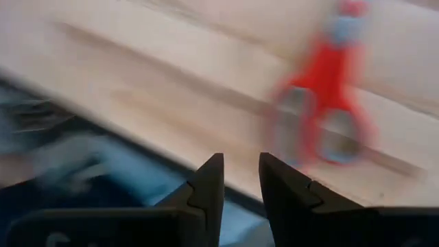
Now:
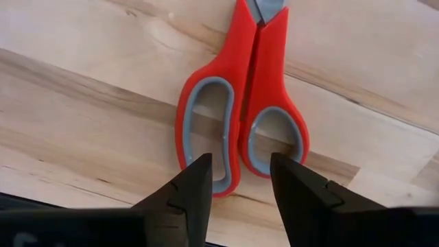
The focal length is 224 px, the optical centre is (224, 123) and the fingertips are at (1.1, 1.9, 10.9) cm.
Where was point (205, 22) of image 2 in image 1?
[292, 47]
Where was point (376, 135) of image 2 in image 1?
out of view
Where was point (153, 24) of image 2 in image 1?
[253, 49]
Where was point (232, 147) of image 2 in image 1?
[306, 140]
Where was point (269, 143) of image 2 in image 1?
[341, 138]
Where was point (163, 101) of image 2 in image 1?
[260, 100]
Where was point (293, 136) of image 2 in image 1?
[357, 135]
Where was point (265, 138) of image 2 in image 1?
[337, 134]
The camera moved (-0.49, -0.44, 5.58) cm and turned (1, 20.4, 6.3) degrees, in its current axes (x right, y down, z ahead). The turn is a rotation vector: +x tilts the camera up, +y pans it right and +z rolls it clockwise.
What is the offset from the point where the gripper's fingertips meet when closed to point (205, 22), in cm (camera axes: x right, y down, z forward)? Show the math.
Same point in image 1: (292, 47)
Lens distortion: small
Without the rotation = (292, 47) rotated by (-1, -20.4, -6.3) degrees = (202, 52)
Disparity in y = 52 - 22 = 30 px
Pixels from centre = 52 - 123 = -71 px
Depth = (focal length * move down - pixels from centre * move ahead) / disparity = (224 * (-0.44) - (-71) * 5.58) / 30 = (-98.56 - (-396.18)) / 30 = 297.62 / 30 = 9.9 cm
Right of the camera = (x - centre x) * depth / focal length = (205 - 224) * 9.9 / 224 = -0.8 cm
Down from the camera = (y - centre y) * depth / focal length = (22 - 123) * 9.9 / 224 = -4.5 cm
From the fingertips = (right, down, depth) - fingertips = (-0.8, -4.5, 9.9) - (1.1, 1.9, 10.9) = (-1.9, -6.4, -1.0) cm
Between the fingers? no
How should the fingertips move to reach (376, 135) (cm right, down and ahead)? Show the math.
Same point in image 1: out of view, so can't triangulate
Depth by eye ~ 12.9 cm
Right of the camera = (x - centre x) * depth / focal length = (376 - 224) * 12.9 / 224 = 8.8 cm
Down from the camera = (y - centre y) * depth / focal length = (135 - 123) * 12.9 / 224 = 0.7 cm
From the fingertips = (right, down, depth) - fingertips = (8.8, 0.7, 12.9) - (1.1, 1.9, 10.9) = (7.7, -1.2, 2.0) cm
Between the fingers? no
